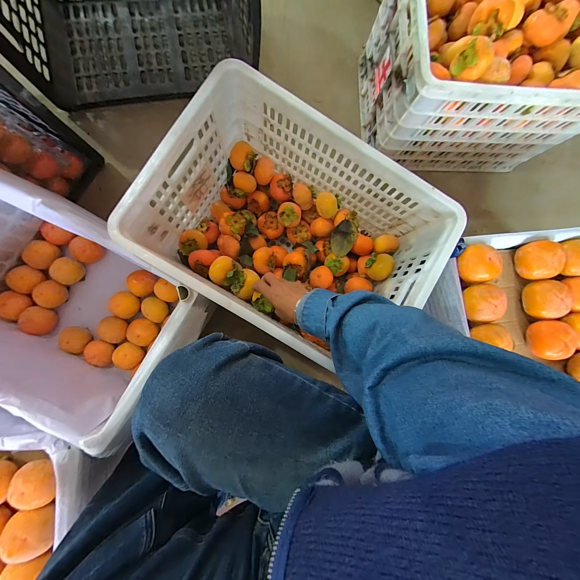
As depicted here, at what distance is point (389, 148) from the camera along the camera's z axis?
606 millimetres

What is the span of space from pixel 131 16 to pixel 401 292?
0.939 metres

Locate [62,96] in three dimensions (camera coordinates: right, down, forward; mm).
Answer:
(-549, -468, 605)

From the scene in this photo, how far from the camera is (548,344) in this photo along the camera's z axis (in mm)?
431

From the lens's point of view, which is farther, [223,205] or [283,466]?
[223,205]

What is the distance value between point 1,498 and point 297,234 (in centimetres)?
64.7

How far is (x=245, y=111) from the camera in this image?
1.558 ft

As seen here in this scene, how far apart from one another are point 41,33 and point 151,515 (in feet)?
3.248

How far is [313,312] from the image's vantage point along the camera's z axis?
40.7 centimetres

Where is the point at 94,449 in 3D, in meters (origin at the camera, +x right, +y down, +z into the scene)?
(-0.286, 0.233, 0.365)

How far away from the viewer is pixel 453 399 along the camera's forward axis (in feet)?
0.589

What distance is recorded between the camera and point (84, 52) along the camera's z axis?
61.9cm

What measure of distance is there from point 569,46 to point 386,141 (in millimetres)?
351

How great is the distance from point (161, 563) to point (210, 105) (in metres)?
0.629

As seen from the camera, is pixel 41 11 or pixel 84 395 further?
pixel 41 11

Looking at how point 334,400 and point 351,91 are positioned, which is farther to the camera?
point 351,91

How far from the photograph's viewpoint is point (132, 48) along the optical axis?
0.630 m

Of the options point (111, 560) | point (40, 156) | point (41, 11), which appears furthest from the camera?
point (41, 11)

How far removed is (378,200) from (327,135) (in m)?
0.161

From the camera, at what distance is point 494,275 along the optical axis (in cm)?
40.9

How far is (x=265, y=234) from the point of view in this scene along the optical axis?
2.015ft

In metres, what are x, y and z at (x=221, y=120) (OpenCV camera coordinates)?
(-0.125, -0.311, 0.460)

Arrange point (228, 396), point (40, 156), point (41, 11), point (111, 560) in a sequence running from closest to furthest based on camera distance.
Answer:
1. point (228, 396)
2. point (111, 560)
3. point (40, 156)
4. point (41, 11)
